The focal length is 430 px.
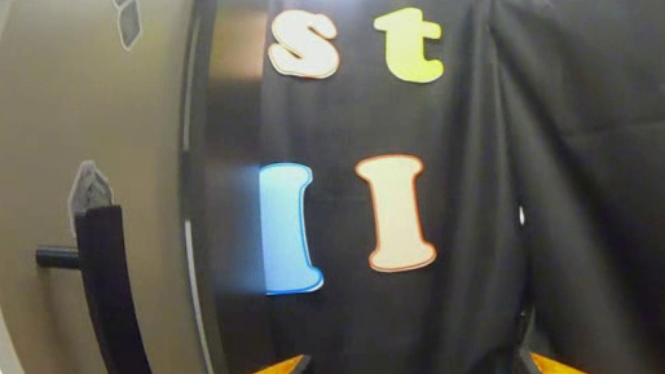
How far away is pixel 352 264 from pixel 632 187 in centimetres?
62.6

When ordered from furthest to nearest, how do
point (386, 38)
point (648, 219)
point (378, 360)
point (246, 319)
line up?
point (386, 38), point (378, 360), point (648, 219), point (246, 319)

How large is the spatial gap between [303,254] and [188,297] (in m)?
0.511

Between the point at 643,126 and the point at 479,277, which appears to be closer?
the point at 643,126

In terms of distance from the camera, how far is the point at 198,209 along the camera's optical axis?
1.104 ft

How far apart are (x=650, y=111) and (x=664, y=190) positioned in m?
0.167

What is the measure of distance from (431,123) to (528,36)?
392 mm

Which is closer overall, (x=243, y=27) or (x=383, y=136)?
(x=243, y=27)

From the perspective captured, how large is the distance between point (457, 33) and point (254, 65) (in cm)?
86.3

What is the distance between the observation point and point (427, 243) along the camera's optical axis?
3.271 ft

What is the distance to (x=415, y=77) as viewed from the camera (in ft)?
3.621

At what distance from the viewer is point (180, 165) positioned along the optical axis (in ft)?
1.098

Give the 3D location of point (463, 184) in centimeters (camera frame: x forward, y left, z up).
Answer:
(104.5, -34.3, 0.8)

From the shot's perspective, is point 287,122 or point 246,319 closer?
point 246,319

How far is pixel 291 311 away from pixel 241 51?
2.055ft

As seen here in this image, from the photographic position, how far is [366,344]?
2.972 ft

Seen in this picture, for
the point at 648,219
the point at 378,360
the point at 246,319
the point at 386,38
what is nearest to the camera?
the point at 246,319

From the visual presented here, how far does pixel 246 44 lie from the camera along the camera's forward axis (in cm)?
50.0

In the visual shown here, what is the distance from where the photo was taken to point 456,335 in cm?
95.5

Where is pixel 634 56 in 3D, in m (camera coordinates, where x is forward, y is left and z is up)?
(0.590, -0.557, 0.289)

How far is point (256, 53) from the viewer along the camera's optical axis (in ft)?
1.967

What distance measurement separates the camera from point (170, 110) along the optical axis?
31.3cm

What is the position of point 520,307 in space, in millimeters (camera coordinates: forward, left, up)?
(950, -477, -361)
